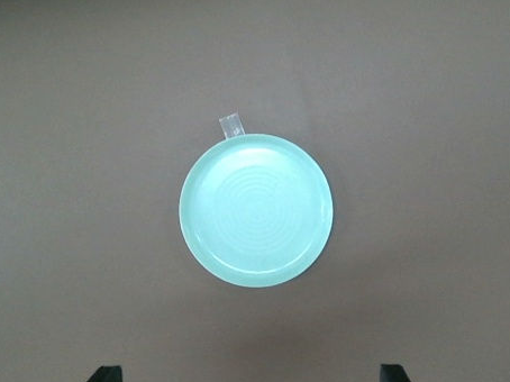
The true width of the green plate seen at (256,199) is 18.1 cm.
